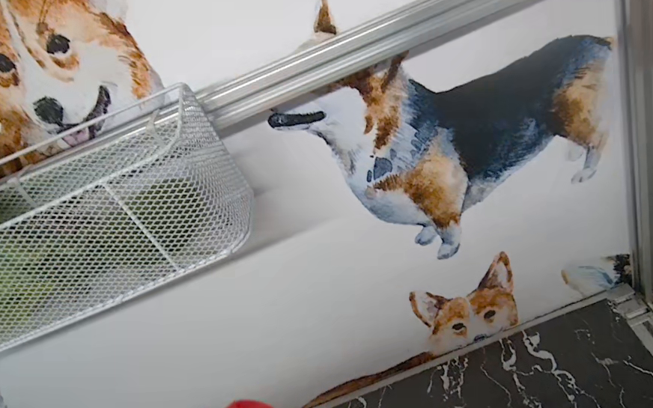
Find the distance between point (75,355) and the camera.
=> 0.692 metres
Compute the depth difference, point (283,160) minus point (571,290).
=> -0.095 metres
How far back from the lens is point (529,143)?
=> 0.531 metres
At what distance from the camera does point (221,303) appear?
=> 0.650 metres
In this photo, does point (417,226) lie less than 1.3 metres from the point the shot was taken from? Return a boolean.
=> True
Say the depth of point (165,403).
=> 0.737 metres
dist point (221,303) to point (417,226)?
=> 0.261 metres
